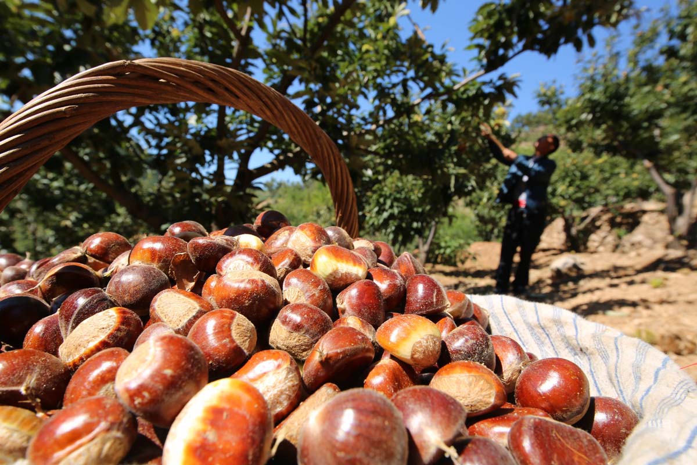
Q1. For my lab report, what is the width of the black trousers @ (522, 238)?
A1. around 36.8 cm

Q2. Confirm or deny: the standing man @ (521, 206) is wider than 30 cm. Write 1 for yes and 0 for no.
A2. 1

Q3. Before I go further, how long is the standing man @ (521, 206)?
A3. around 164.9 cm

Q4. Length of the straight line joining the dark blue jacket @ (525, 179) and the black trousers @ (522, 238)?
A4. around 64.2 cm

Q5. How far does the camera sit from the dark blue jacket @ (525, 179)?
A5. around 474.8 cm

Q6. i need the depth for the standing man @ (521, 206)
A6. around 479.8 cm

